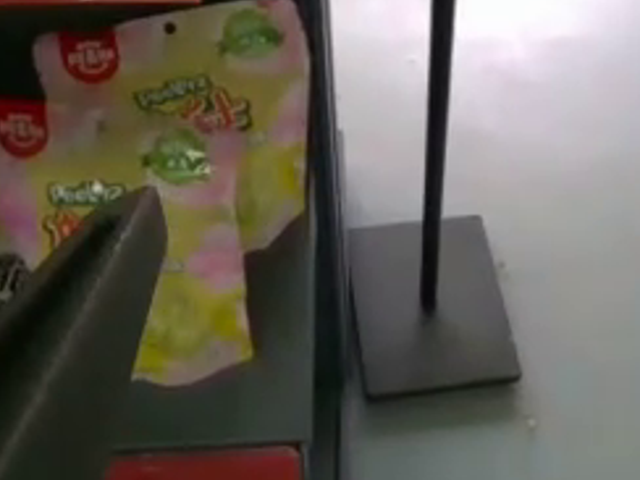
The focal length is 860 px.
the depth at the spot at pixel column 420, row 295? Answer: 47.2 in.
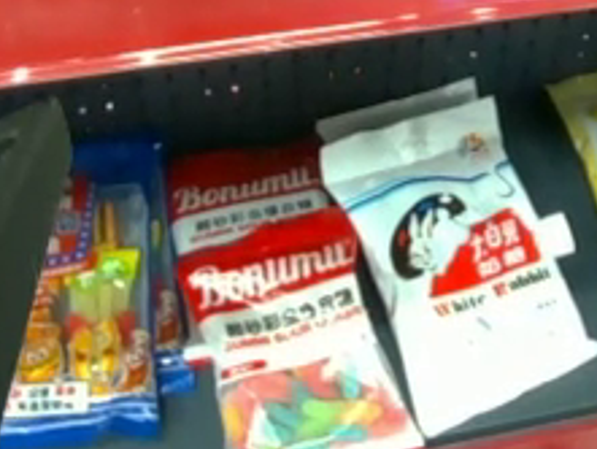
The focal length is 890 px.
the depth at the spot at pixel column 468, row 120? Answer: 26.0 in.
